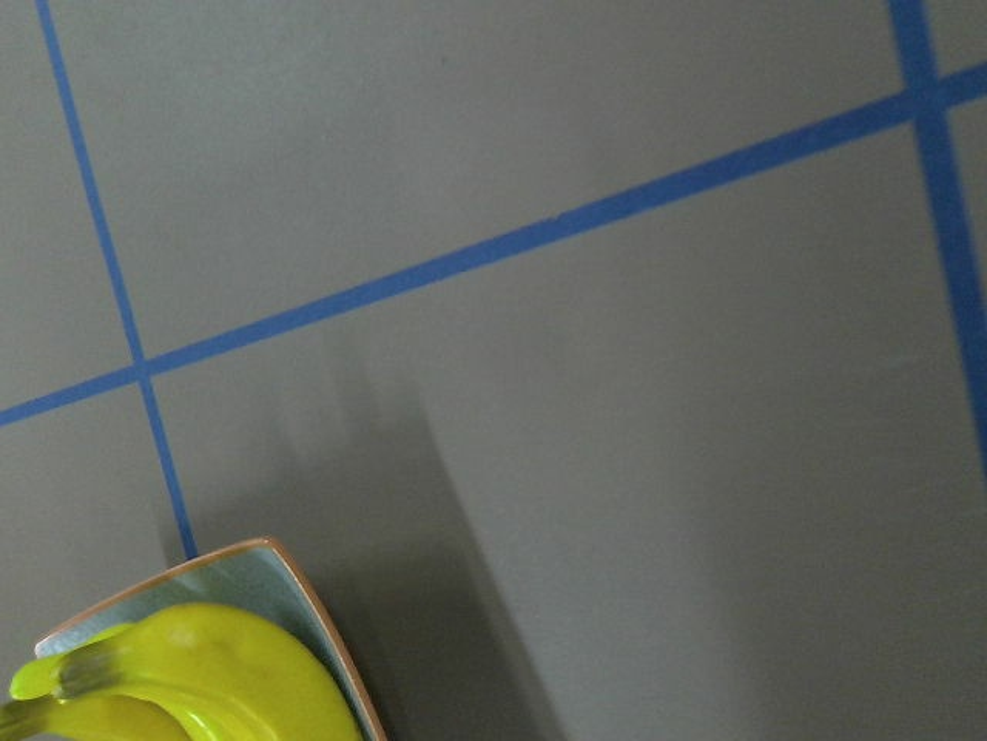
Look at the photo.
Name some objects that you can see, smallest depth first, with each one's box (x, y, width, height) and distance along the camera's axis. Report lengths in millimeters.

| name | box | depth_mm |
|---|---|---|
| yellow banana | [11, 604, 350, 137] | 305 |
| square bowl | [35, 537, 351, 204] | 328 |

